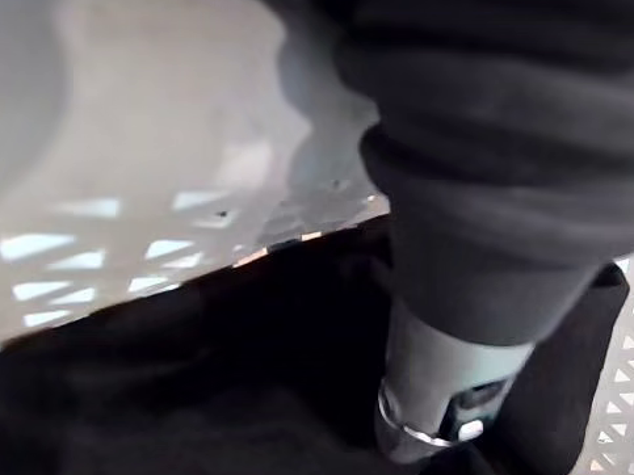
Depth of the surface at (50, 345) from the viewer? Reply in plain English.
The surface at (50, 345) is at a depth of 10.1 centimeters.
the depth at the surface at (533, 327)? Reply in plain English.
The estimated depth of the surface at (533, 327) from the camera is 6.1 centimeters.
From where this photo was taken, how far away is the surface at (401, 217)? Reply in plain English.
The camera's distance to the surface at (401, 217) comes out to 5.8 centimeters.
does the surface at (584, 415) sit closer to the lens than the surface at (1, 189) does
no
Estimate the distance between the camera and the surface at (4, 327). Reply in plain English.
From the viewpoint of this photo, the surface at (4, 327) is 7.4 centimeters away.
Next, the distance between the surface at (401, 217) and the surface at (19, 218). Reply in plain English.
The vector from the surface at (401, 217) to the surface at (19, 218) has a length of 7.1 centimeters.
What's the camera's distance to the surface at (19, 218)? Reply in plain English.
Looking through the camera, the surface at (19, 218) is about 7.8 centimeters away.
